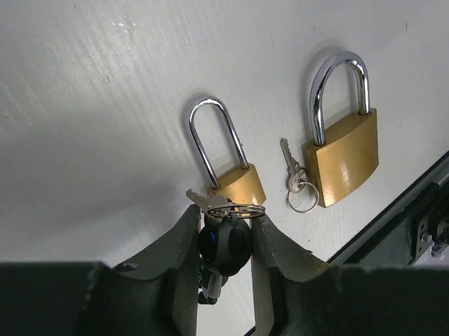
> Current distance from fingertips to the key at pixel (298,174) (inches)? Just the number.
2.9
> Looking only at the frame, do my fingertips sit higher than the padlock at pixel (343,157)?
no
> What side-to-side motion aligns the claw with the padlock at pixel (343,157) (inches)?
right 3.1
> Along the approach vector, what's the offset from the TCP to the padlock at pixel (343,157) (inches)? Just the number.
2.2
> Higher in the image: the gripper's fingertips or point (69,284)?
the gripper's fingertips
